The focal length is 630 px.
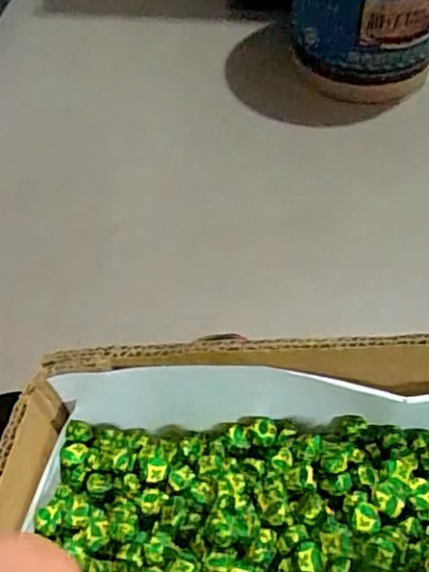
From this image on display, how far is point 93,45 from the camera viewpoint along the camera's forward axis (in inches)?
44.34

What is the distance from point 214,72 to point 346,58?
0.262 m

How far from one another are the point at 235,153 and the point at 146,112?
0.181 meters

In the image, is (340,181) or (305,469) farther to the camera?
(340,181)

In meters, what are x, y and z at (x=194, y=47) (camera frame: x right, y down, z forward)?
(-0.035, -0.429, 1.110)

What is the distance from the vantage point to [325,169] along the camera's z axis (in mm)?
1045

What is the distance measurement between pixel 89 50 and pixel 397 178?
0.592 metres

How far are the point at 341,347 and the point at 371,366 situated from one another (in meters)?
0.015

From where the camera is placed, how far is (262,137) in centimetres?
103.3

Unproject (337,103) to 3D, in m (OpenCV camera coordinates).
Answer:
(0.203, -0.302, 1.018)

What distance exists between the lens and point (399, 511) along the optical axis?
0.243 metres

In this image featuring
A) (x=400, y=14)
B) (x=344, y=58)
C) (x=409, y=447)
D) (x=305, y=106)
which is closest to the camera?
(x=409, y=447)

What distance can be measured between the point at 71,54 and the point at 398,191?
0.624m

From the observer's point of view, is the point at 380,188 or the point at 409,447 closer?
the point at 409,447

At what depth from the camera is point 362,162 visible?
101.2 centimetres

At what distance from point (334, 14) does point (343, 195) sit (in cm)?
29.2

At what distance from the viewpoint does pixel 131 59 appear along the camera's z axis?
3.716 feet

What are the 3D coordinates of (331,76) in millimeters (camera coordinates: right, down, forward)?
(187, -335, 984)

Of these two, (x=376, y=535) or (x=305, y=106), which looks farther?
(x=305, y=106)

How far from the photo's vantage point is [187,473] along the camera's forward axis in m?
0.277

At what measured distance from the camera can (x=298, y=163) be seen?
3.418ft

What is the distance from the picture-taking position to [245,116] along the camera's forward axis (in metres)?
1.035

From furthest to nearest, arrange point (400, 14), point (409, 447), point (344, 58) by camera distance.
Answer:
point (344, 58) > point (400, 14) > point (409, 447)
